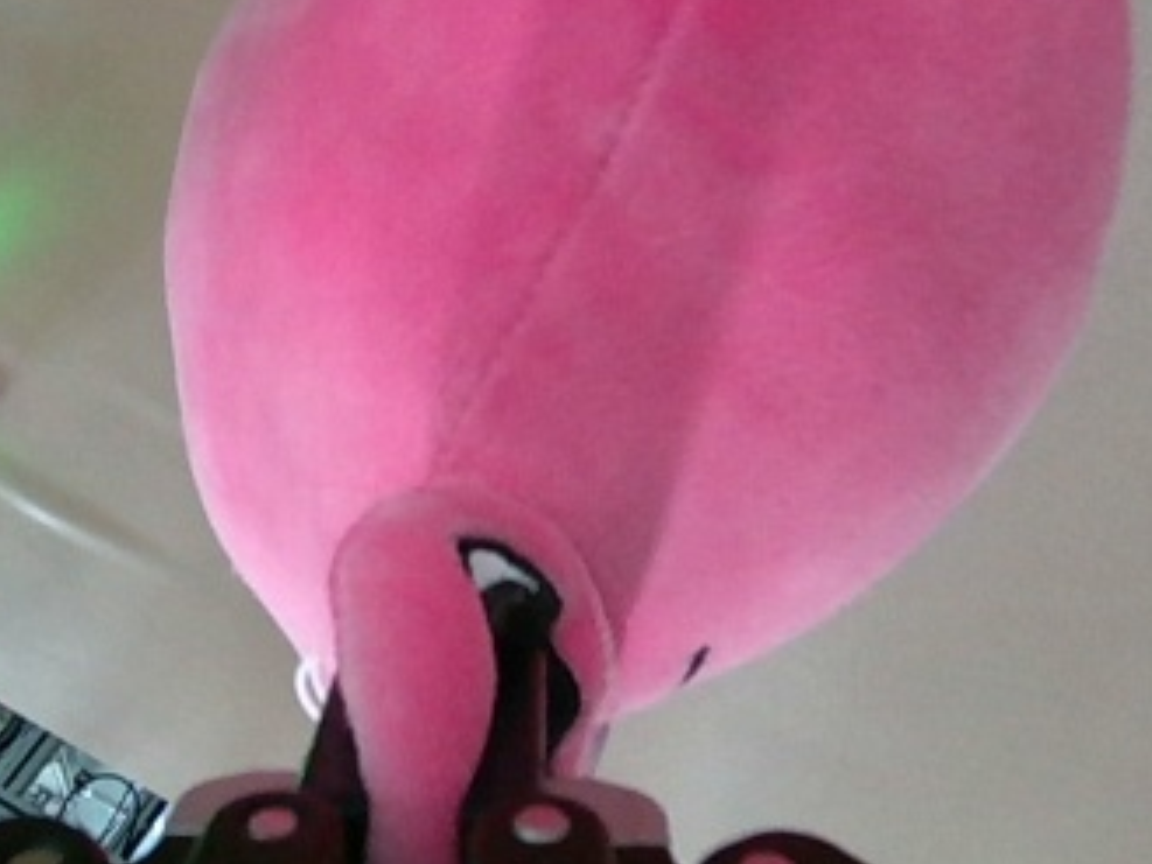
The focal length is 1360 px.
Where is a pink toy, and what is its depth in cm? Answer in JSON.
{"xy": [649, 152], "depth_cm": 18.0}
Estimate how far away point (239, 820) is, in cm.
11.9
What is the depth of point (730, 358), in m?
0.180
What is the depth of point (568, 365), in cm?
17.3
